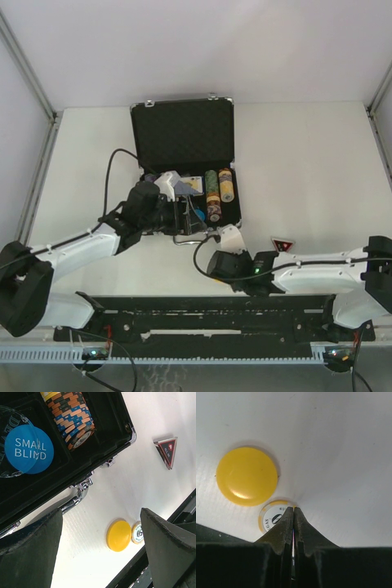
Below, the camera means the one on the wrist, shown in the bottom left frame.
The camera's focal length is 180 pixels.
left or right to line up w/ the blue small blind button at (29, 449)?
I'm going with left.
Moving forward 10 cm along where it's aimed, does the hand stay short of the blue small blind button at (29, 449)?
No.
